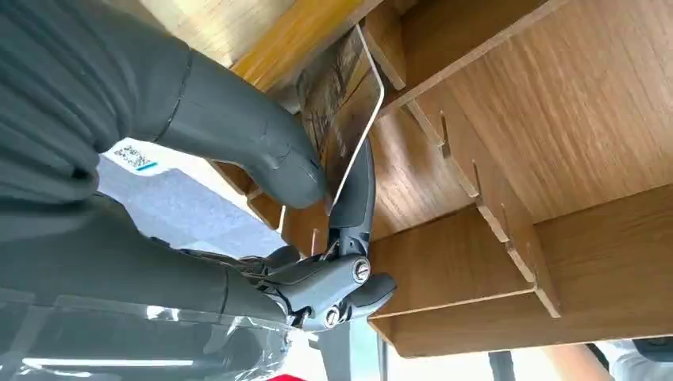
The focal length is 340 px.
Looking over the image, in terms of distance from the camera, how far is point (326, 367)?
118.1 cm

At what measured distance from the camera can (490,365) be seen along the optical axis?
10.706 ft
